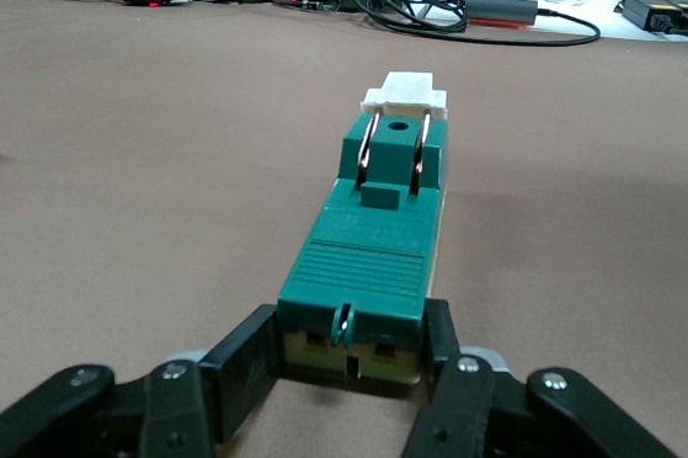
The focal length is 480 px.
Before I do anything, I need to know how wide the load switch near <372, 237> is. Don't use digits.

Forty-three millimetres.

